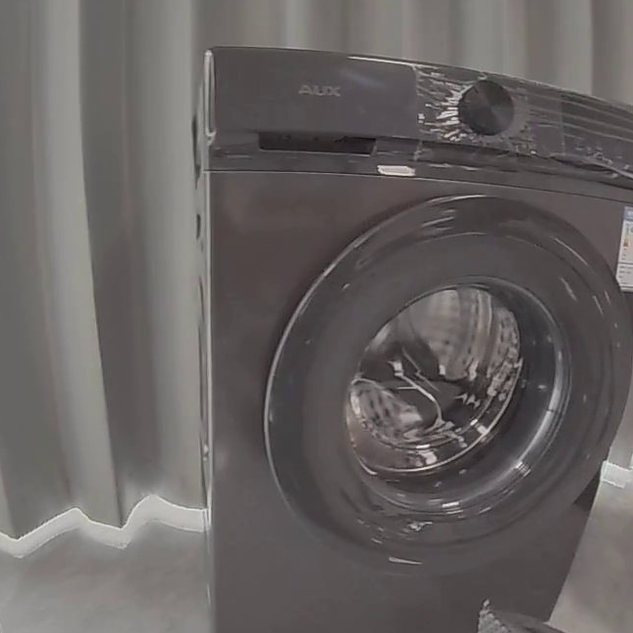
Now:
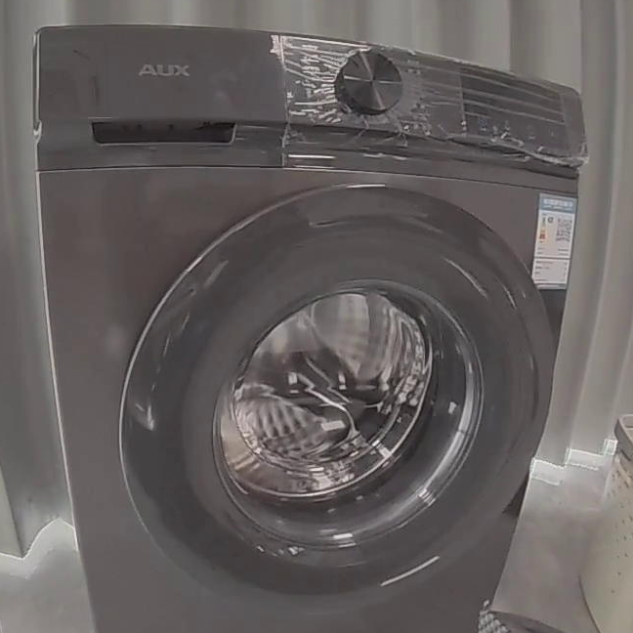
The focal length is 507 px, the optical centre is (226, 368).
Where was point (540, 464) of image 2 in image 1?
[609, 466]
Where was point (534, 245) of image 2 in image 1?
[619, 252]
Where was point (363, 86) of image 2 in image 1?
[482, 110]
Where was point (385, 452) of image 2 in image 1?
[482, 430]
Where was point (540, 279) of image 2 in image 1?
[623, 282]
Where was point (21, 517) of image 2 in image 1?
[123, 490]
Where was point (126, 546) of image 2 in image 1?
[253, 506]
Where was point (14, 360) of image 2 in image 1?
[128, 342]
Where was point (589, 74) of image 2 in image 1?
out of view
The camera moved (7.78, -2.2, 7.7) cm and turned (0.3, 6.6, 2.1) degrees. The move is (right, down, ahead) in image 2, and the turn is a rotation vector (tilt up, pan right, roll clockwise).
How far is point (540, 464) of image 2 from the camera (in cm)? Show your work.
Match in image 1: (609, 466)
Lens distortion: too large to triangulate
Depth ≈ 127.4 cm
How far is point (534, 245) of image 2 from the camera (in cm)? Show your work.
Match in image 1: (619, 252)
Lens distortion: too large to triangulate
Depth ≈ 51.4 cm
